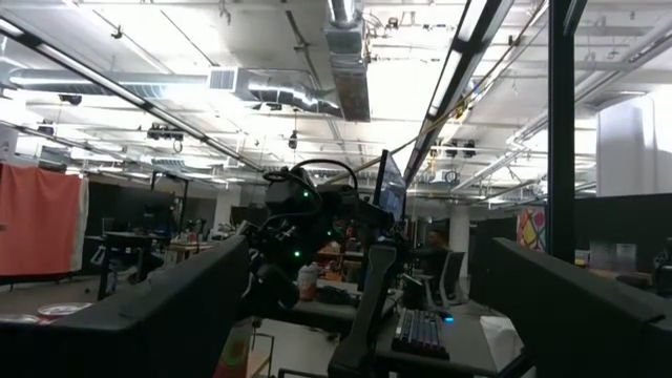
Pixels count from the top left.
| pixel [139, 152] camera range | 5.03 metres. |
| direct distance pixel [408, 110]–pixel [287, 209] | 3.93 metres. |
| distance pixel [646, 163] to pixel [129, 231] | 5.21 metres. |
| pixel [287, 209] range from camera | 0.49 metres. |
| pixel [646, 163] depth from viewpoint | 3.23 metres. |
| pixel [139, 152] distance from pixel [375, 99] | 3.59 metres. |
| pixel [129, 231] depth value | 3.56 metres. |
| pixel [375, 99] distance from viewpoint | 3.97 metres. |
